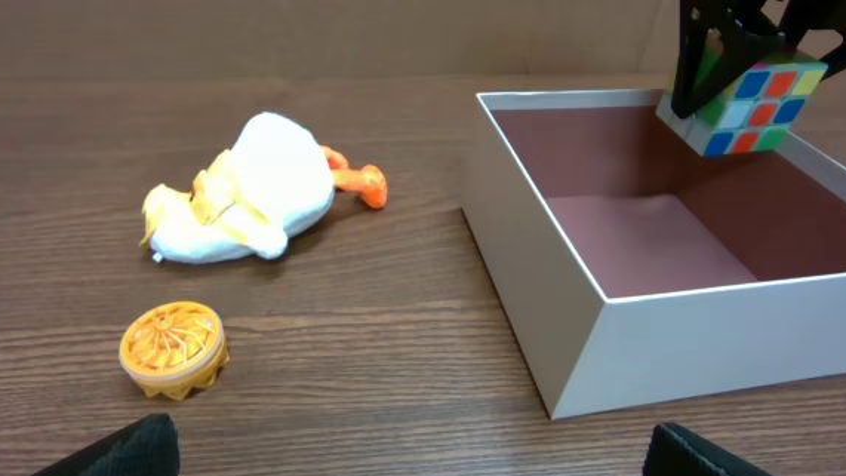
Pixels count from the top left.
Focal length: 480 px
For alignment with the colourful puzzle cube, how should the TCP move across and up or down in its own frame? Roughly is fine. Needs 202 millimetres right and 26 millimetres up to point at the colourful puzzle cube.
How far to the side of the end effector does the duck lie? Roughly is fine. Something like 99 millimetres left.
Operator question: is the round toy at <174, 355> on the right of the gripper? Reply YES or NO. NO.
Robot, how far forward along the gripper's pointing direction is the round toy at <174, 355> from your fingertips? Roughly is fine. I'd say 129 millimetres.
What depth would a depth sensor at the camera report for the duck? Roughly is fine. It's roughly 302 millimetres from the lens.
